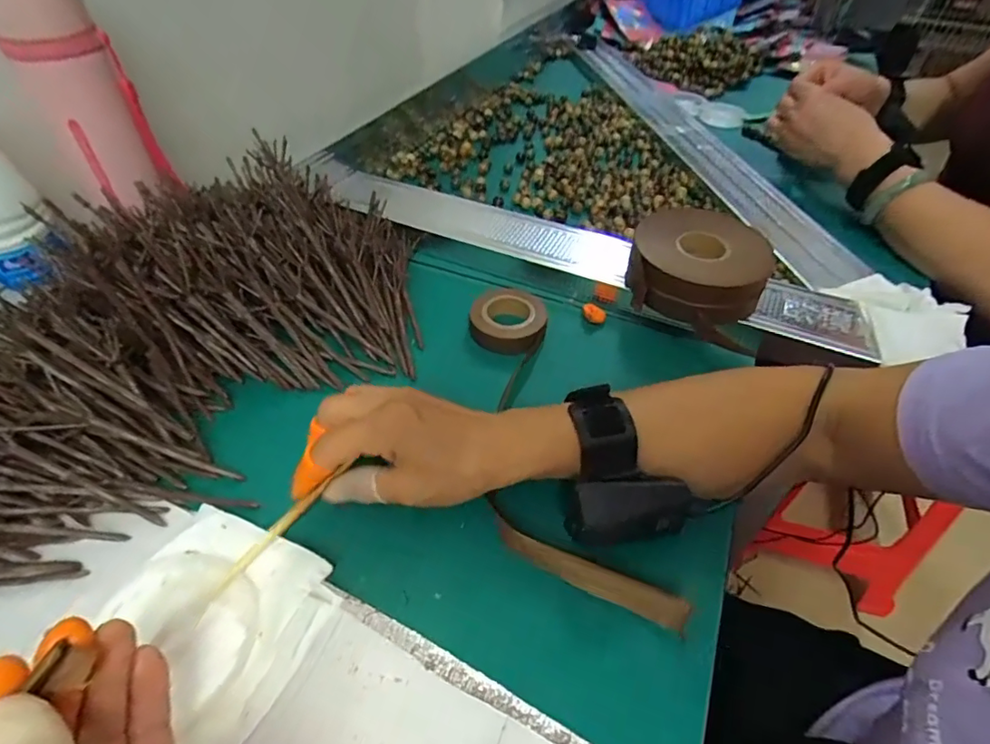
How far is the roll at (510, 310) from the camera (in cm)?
45.5
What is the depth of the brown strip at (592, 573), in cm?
30.3
